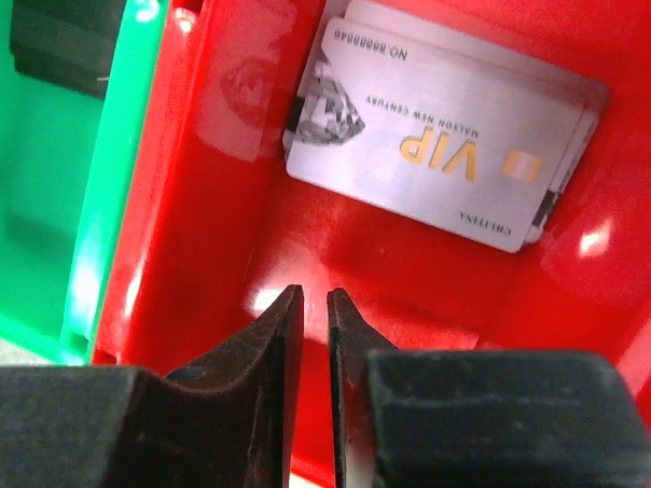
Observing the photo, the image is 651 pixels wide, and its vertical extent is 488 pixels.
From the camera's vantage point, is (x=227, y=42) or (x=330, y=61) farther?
(x=330, y=61)

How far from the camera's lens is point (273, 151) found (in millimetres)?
153

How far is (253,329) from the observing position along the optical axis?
0.336 feet

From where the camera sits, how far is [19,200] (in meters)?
0.195

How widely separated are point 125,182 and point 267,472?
0.228 feet

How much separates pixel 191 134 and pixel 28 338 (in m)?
0.143

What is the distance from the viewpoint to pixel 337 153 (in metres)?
0.148

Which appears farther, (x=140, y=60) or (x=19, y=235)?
(x=19, y=235)

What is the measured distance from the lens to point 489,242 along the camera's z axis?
0.146 meters

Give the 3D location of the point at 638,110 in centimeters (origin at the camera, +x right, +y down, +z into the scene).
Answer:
(8.6, -3.7, 11.4)

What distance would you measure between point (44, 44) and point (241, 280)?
0.118 m

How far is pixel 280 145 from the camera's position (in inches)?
6.21

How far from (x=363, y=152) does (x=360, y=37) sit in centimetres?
3.7

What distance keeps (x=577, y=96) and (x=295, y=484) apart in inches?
7.84

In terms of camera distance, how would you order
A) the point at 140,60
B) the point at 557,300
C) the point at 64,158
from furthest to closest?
1. the point at 64,158
2. the point at 557,300
3. the point at 140,60

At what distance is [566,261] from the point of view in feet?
0.420

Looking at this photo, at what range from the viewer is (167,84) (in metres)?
0.088

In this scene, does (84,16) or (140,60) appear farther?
(84,16)

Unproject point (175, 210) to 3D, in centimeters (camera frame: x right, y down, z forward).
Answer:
(-3.7, -0.8, 10.3)

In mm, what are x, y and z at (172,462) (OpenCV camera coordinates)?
(-15, 21, 41)

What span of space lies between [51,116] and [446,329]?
18.9 cm

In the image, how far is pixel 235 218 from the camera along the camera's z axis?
144mm

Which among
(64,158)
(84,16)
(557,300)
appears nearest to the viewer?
(557,300)
